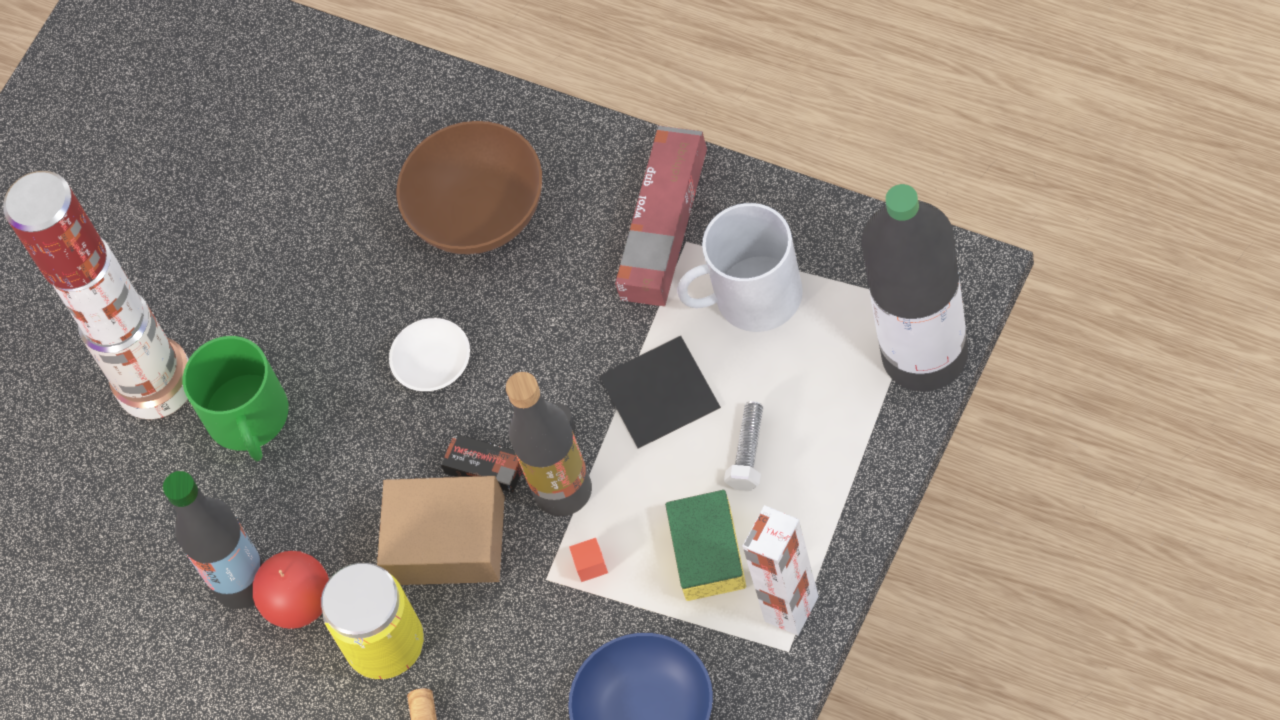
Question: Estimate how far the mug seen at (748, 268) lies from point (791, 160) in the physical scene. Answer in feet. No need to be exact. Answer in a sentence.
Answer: I get 3 feet.

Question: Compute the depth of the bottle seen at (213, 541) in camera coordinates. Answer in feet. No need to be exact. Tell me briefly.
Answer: Approximately 10 feet.

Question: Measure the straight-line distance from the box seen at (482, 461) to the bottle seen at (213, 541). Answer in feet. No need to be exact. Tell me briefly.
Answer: approx 1 foot

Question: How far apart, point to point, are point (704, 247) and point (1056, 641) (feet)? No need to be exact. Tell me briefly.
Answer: Approximately 3 feet.

